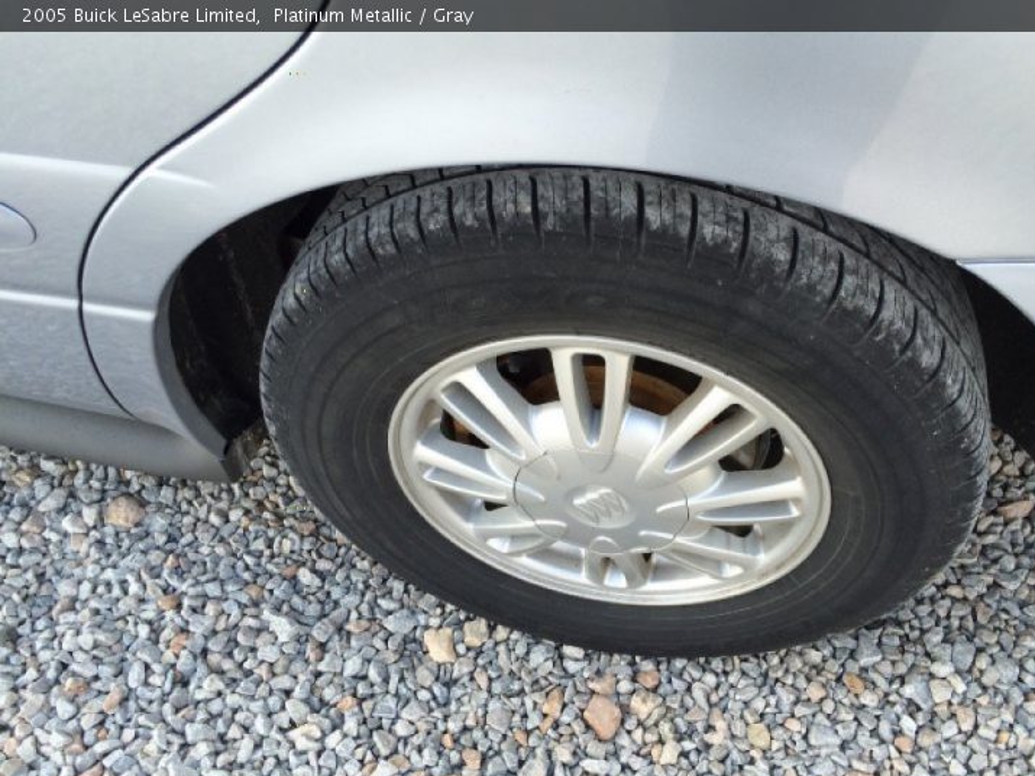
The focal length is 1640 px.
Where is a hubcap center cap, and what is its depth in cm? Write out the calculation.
Pixel: (600, 503)
Endpoints: (516, 482), (686, 521)
Span in pixels = sqrt((686 - 516)^2 + (521 - 482)^2) = 174 px
Physical span: about 16.3 cm
Distance = focal length * physical span / span in pixels = 1640 * 16.3 / 174 = 153.6 cm
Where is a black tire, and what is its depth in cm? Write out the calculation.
Pixel: (656, 290)
Endpoints: (274, 313), (986, 435)
Span in pixels = sqrt((986 - 274)^2 + (435 - 313)^2) = 722 px
Physical span: about 59.8 cm
Distance = focal length * physical span / span in pixels = 1640 * 59.8 / 722 = 135.8 cm
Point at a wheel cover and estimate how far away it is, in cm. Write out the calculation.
Pixel: (611, 469)
Endpoints: (390, 426), (828, 513)
Span in pixels = sqrt((828 - 390)^2 + (513 - 426)^2) = 447 px
Physical span: about 41.1 cm
Distance = focal length * physical span / span in pixels = 1640 * 41.1 / 447 = 150.8 cm
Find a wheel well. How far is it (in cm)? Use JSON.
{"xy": [282, 228], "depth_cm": 150.4}
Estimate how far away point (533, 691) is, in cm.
168.0
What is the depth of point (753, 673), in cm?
169.5
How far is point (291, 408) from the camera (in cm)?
148.8
